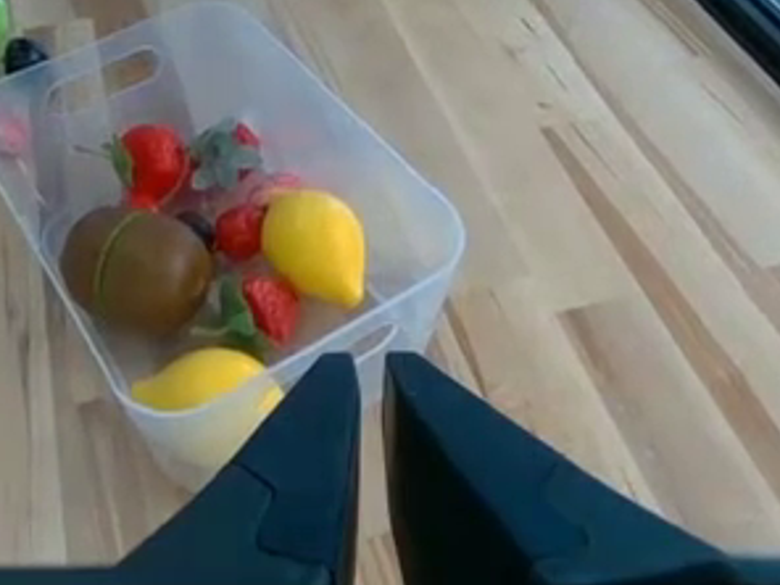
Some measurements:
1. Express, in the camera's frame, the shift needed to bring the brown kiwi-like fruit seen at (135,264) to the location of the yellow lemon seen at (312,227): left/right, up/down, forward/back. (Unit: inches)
right: 2.8; up: 0.6; back: 0.9
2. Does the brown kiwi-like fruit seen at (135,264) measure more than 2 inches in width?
yes
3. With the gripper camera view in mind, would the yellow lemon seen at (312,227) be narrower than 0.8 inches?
no
